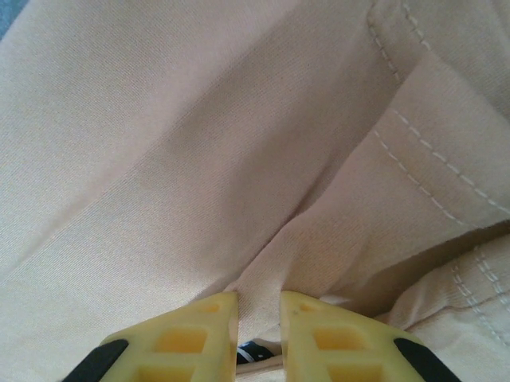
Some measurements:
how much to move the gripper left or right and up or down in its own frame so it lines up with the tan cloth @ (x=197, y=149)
1.7 cm to the left, 4.4 cm up

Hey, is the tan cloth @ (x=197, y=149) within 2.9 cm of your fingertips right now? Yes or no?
no

